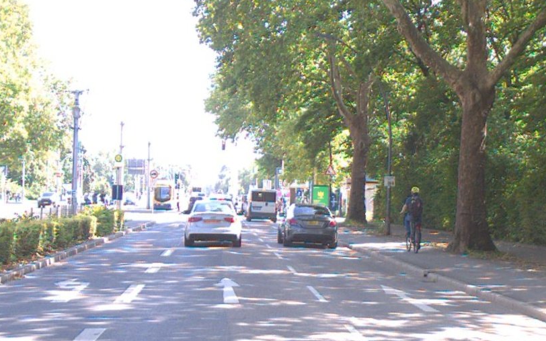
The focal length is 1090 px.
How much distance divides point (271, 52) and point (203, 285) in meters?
36.2

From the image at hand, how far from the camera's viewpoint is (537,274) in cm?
2184

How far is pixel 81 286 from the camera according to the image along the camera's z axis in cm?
1816

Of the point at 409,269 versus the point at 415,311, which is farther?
the point at 409,269

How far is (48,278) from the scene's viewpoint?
1982cm

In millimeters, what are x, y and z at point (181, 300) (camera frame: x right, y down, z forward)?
(-1321, 1806, 15717)

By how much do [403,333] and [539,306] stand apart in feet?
13.4

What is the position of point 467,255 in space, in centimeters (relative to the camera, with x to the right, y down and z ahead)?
(491, 207, 2749)

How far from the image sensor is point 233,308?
14.7 metres

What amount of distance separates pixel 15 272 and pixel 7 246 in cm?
170

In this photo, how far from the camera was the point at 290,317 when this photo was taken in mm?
13954

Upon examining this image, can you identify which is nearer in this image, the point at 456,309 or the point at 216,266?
the point at 456,309

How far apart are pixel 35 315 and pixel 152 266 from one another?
957 cm

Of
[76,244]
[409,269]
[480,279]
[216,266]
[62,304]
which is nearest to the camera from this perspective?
[62,304]

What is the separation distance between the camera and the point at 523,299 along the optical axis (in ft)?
55.2

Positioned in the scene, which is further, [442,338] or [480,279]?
[480,279]

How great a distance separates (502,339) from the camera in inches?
494

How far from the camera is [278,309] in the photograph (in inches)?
585

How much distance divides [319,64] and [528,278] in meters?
40.3

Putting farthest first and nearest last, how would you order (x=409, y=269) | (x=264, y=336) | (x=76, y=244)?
1. (x=76, y=244)
2. (x=409, y=269)
3. (x=264, y=336)

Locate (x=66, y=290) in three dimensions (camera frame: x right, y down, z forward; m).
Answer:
(-3.34, 1.84, 17.48)

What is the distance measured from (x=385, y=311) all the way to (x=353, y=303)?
99 cm

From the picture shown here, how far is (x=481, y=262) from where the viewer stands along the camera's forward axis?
82.6 feet
